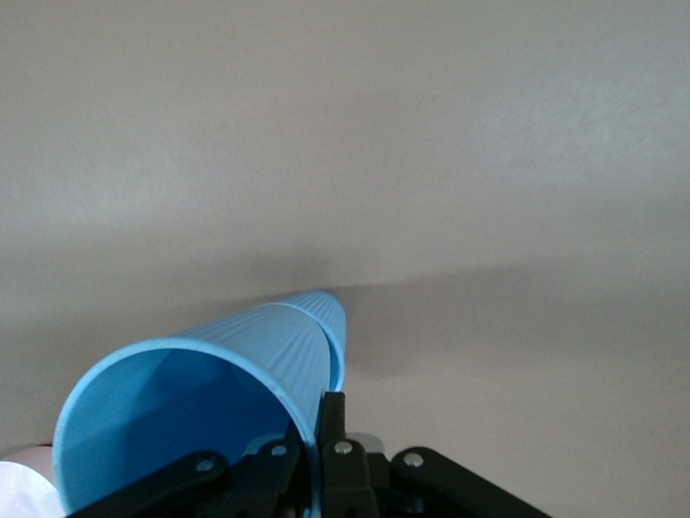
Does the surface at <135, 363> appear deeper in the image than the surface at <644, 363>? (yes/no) no
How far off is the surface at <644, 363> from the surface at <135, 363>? 38 cm
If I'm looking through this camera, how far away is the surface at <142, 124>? 37 cm
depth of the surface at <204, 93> 36 cm
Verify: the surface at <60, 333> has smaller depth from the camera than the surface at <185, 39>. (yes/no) no
